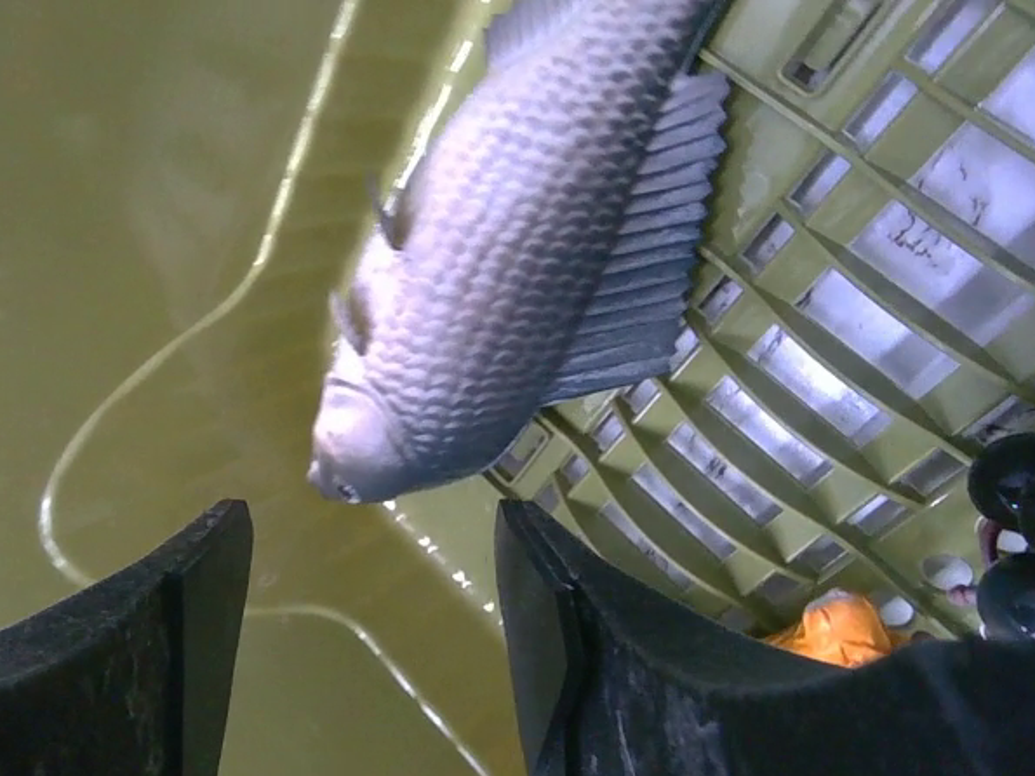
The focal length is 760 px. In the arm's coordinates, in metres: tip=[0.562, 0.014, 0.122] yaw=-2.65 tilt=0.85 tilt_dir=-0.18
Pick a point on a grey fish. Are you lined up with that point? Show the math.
Grey fish: pixel (508, 312)
Spot straight below the gripper: (554, 418)
Gap right in the picture ≈ -0.003 m
Gap up in the picture ≈ 0.031 m
Picture right, in the arm's axes = (cos(yaw), sin(yaw)) = (cos(-2.65), sin(-2.65)) = (-0.882, -0.472)
Picture up, in the arm's axes = (-sin(yaw), cos(yaw)) = (0.472, -0.882)
Move = gap right × picture right + gap up × picture up = -0.003 × (-0.882, -0.472) + 0.031 × (0.472, -0.882) = (0.017, -0.026) m
Goal = tip + move = (0.562, 0.014) + (0.017, -0.026) = (0.579, -0.012) m
Distance to move = √(0.017² + (-0.026)²) = 0.031 m
Lined up (within 0.02 m)? 0.031 ≥ 0.02, so no
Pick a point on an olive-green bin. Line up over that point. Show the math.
Olive-green bin: pixel (79, 169)
Spot straight below the gripper: (554, 418)
Gap right in the picture ≈ -0.064 m
Gap up in the picture ≈ 0.064 m
Picture right, in the arm's axes = (cos(yaw), sin(yaw)) = (cos(-2.65), sin(-2.65)) = (-0.882, -0.472)
Picture up, in the arm's axes = (-sin(yaw), cos(yaw)) = (0.472, -0.882)
Move = gap right × picture right + gap up × picture up = -0.064 × (-0.882, -0.472) + 0.064 × (0.472, -0.882) = (0.087, -0.026) m
Goal = tip + move = (0.562, 0.014) + (0.087, -0.026) = (0.649, -0.012) m
Distance to move = √(0.087² + (-0.026)²) = 0.091 m
Lined up before the move (within 0.02 m)? 0.091 ≥ 0.02, so no
